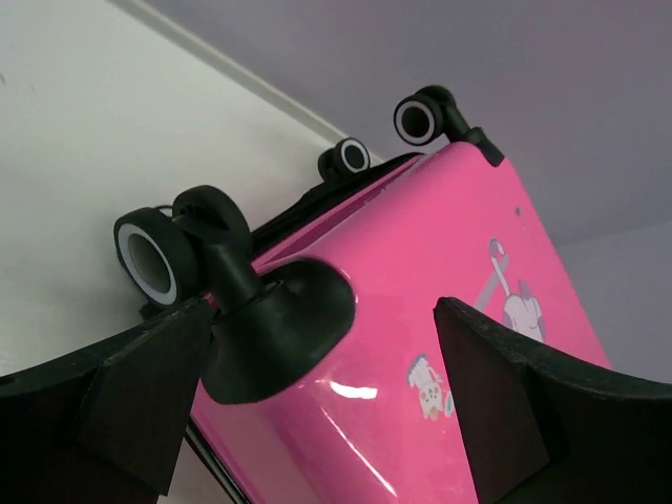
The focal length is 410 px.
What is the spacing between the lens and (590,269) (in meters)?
0.86

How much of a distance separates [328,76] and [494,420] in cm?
50.6

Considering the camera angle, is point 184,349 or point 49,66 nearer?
point 184,349

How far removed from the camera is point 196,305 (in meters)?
0.14

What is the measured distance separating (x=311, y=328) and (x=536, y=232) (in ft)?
1.06

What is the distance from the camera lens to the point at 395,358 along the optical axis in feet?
0.73

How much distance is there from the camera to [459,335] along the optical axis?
4.83 inches

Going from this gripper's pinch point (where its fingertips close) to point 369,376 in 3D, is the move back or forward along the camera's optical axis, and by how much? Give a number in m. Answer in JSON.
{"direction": "forward", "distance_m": 0.058}

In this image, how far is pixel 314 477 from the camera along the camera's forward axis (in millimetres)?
188

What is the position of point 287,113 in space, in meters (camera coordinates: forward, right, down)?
(0.562, -0.063, -0.203)

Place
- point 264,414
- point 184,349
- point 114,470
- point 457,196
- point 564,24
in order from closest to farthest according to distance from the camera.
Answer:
point 114,470
point 184,349
point 264,414
point 457,196
point 564,24

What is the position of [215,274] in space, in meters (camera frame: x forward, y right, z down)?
(0.196, -0.056, 0.007)

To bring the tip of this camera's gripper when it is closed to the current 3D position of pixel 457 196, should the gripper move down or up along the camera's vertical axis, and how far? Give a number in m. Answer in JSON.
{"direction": "up", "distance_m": 0.067}

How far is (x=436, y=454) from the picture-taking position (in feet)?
0.71

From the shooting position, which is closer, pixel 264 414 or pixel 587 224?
pixel 264 414

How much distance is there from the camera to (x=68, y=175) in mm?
337

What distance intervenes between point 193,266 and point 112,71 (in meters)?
0.29

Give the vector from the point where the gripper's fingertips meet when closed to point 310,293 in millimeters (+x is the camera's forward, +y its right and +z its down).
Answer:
(57, -6, 1)

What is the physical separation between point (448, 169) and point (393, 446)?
0.23 metres

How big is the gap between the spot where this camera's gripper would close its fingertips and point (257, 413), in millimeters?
74

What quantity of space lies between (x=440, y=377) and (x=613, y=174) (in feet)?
2.10

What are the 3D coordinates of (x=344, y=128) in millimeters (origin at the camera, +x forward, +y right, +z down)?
(606, 18, -197)

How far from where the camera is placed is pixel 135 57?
0.41 m

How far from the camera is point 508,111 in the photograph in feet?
1.83

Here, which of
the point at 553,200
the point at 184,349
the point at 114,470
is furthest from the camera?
the point at 553,200

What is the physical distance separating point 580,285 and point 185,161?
83.4 centimetres

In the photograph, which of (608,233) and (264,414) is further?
(608,233)
